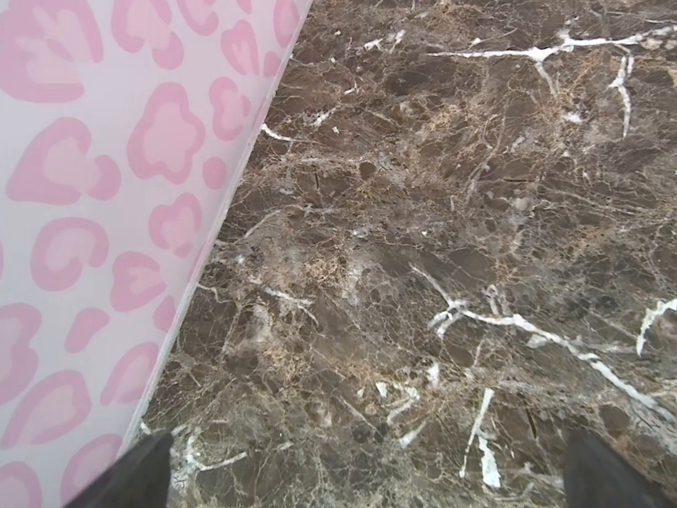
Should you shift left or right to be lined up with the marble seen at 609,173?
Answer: right
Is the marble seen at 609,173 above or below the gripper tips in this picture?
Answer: above
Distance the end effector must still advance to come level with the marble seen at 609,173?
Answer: ~9.0 in
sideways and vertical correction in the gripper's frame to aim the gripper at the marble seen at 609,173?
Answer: right: 7.1 in; down: 0.9 in
